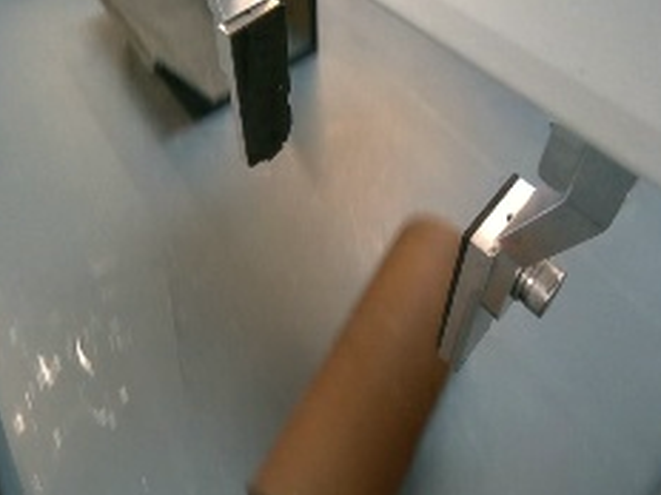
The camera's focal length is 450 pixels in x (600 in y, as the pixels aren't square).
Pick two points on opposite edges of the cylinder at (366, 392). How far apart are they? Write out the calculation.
Real size ≈ 3.7 cm
Opposite edges: (320, 370), (425, 422)
Size in the image = √((425 − 320)² + (422 − 370)²) = 117 px
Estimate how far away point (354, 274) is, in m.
0.209
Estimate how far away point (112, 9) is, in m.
0.241
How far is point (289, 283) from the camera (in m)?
0.207
